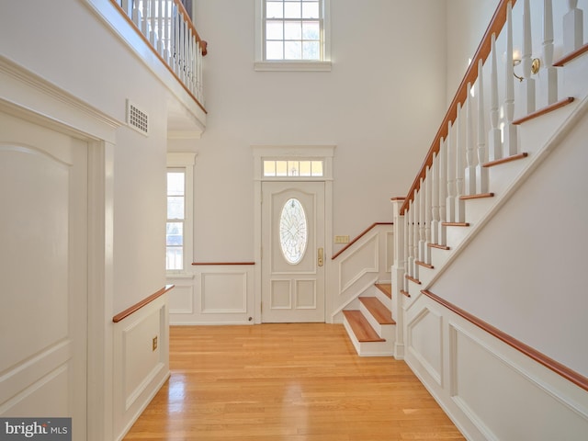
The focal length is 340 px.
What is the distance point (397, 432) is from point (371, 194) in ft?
10.0

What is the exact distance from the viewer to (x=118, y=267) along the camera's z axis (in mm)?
2193

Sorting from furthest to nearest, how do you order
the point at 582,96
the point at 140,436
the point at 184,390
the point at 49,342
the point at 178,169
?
the point at 178,169, the point at 184,390, the point at 140,436, the point at 49,342, the point at 582,96

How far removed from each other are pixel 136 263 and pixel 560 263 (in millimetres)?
2514

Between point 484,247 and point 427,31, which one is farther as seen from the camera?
point 427,31

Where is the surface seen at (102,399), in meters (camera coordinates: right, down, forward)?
(-1.14, 1.07, 2.01)

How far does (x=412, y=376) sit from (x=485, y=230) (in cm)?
175

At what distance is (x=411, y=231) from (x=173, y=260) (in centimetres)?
315

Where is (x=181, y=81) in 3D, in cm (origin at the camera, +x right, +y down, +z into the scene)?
(-114, -141, 341)

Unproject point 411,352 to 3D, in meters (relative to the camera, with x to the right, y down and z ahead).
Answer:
(1.13, 1.27, 3.25)

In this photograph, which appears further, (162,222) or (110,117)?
(162,222)

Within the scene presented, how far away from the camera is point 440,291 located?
265 centimetres

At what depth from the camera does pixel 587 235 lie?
4.35ft

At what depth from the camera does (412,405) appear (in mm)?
2615

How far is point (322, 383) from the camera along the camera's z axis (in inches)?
117

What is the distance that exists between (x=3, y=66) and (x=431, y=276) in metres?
2.87

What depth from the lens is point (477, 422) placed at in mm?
2100

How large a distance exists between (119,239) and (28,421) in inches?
41.0

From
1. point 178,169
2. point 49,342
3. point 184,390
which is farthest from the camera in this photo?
point 178,169

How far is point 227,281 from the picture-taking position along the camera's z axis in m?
4.66

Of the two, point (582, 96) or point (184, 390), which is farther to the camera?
point (184, 390)

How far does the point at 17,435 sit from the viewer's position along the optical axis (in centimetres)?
151

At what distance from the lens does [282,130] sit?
183 inches
